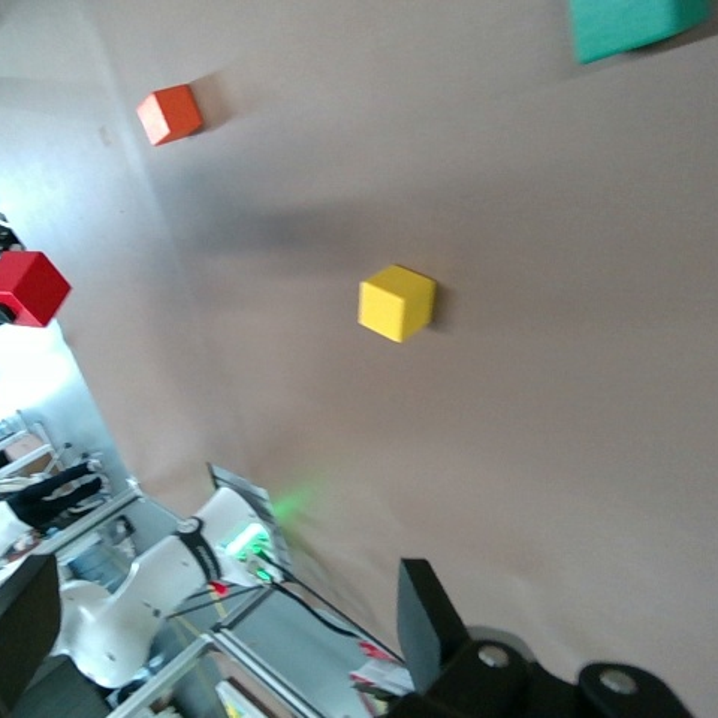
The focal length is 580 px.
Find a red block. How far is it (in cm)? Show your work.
Pixel: (168, 112)
Endpoints: (143, 124), (195, 104)
Span in the image = √((195 − 143)² + (124 − 104)²) = 56 px
Real span ≈ 6.6 cm
Depth = focal length × real span / span in the image = 580 × 6.6 / 56 = 68.4 cm
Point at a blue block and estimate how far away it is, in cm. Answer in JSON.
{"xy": [606, 26], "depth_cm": 31.4}
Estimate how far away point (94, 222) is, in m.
1.06
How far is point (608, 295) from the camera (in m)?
0.43
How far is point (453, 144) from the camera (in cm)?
46.4
